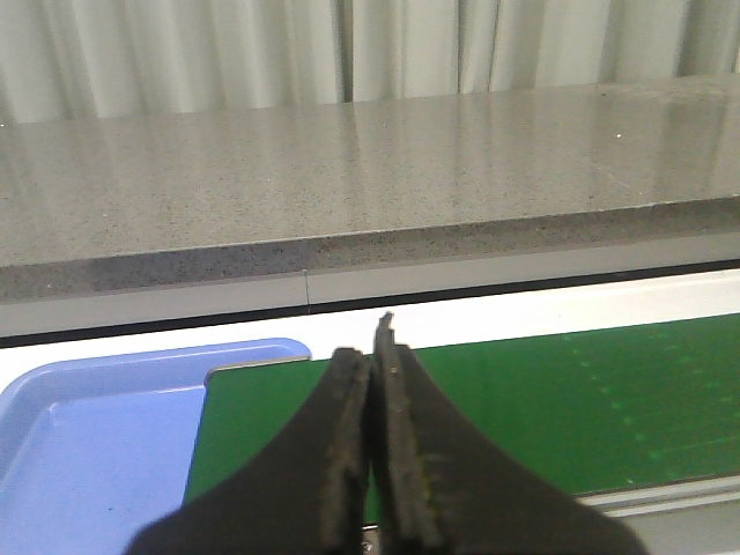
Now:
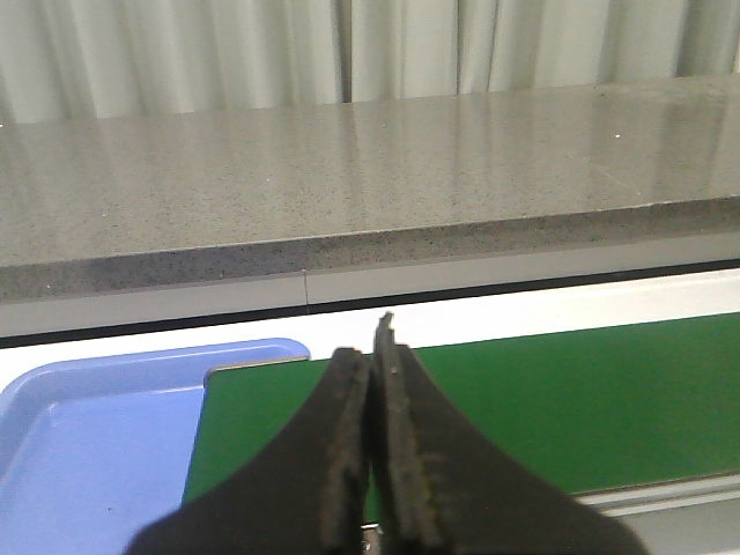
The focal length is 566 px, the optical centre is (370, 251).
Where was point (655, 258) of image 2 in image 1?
[656, 258]
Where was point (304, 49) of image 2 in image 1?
[305, 48]
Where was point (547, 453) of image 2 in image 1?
[549, 454]
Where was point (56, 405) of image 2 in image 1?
[56, 405]
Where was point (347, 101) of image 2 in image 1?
[348, 100]
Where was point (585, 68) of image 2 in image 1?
[586, 68]
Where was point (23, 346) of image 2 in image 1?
[22, 346]
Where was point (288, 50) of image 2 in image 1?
[289, 50]
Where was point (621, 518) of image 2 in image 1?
[624, 519]
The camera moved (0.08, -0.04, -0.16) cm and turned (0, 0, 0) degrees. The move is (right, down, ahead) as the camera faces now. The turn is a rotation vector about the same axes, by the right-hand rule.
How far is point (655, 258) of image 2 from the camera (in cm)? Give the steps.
Match in image 1: (656, 258)
Lens distortion: small
With the camera's turn undone = (656, 258) rotated by (0, 0, 0) degrees = (656, 258)
Disparity in x = 656 - 655 = 1 px, too small to triangulate
Estimated depth ≈ 65.1 cm
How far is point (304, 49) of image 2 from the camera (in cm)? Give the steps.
Match in image 1: (305, 48)
Lens distortion: small
With the camera's turn undone = (305, 48) rotated by (0, 0, 0) degrees = (305, 48)
Disparity in x = 305 - 304 = 1 px, too small to triangulate
Estimated depth ≈ 112.4 cm
